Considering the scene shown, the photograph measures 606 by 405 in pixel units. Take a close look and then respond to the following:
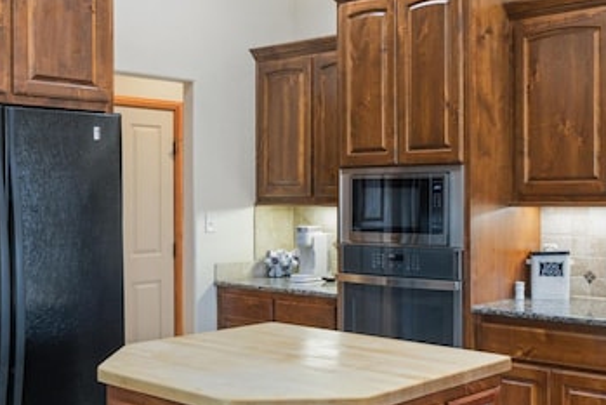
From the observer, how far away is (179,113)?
5955mm

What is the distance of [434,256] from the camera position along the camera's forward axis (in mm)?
3893

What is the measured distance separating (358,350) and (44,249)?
5.01 feet

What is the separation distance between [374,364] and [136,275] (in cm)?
357

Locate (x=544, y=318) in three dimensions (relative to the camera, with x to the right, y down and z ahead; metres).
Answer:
(1.06, 0.51, 3.52)

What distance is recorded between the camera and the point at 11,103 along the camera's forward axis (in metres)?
3.51

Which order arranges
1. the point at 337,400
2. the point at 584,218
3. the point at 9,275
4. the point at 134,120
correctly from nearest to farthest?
the point at 337,400 → the point at 9,275 → the point at 584,218 → the point at 134,120

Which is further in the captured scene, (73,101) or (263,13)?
(263,13)

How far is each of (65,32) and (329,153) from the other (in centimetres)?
179

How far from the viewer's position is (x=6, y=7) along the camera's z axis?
11.5 feet

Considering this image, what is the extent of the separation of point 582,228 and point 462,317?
32.6 inches

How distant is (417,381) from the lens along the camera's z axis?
2213mm

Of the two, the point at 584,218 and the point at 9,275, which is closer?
the point at 9,275

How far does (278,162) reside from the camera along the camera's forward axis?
5314mm

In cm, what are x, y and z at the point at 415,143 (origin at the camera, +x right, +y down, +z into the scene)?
(55, -29, 398)

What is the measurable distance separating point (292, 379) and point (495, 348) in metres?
1.73

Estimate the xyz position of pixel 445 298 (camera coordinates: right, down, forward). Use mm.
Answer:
(675, 454, 3858)

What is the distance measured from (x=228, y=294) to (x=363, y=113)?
1.60 meters

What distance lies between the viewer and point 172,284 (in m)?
5.97

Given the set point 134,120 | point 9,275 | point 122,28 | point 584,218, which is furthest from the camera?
point 134,120

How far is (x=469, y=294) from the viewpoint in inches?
148

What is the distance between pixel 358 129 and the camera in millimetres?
4261

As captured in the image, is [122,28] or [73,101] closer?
[73,101]
